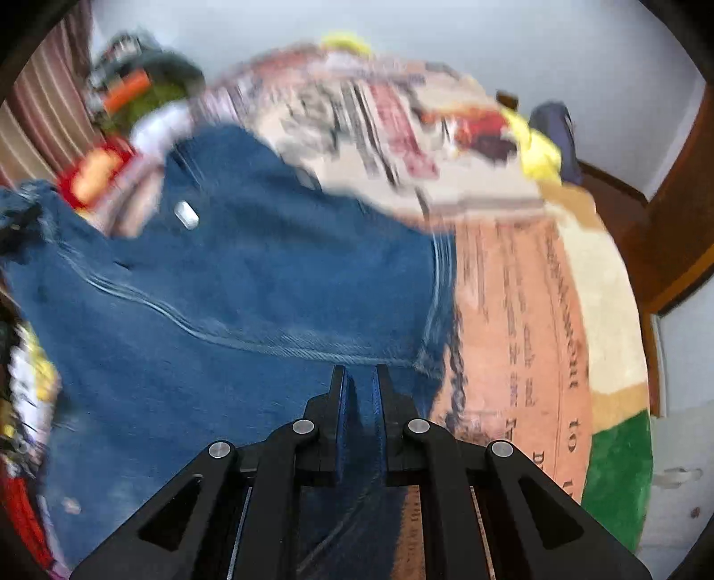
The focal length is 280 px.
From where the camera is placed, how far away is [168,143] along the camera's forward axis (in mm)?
412

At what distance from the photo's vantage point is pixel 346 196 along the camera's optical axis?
196 mm

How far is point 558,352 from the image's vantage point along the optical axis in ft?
0.526

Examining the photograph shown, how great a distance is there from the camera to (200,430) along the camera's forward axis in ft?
0.403

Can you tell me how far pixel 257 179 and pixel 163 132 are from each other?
54.7 cm

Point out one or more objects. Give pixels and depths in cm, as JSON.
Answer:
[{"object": "bedspread", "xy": [512, 313], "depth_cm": 18.0}, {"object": "jeans", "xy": [223, 289], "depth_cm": 16.8}]

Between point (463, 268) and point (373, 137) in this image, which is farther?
point (373, 137)

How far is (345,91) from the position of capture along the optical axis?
0.302 m

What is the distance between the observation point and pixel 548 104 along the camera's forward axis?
85.1 centimetres

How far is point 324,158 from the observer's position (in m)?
0.243

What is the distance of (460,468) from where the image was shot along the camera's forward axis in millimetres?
58

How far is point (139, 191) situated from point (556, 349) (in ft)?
1.937

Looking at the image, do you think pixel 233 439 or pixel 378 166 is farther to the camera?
pixel 378 166

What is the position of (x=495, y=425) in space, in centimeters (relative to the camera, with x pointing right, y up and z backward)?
(8.6, -8.0, -14.6)

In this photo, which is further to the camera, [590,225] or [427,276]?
[590,225]

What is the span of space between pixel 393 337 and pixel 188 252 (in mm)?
184

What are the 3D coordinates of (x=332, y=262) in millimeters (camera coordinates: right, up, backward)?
(-18, 25, -180)

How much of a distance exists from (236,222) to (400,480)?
0.690 feet
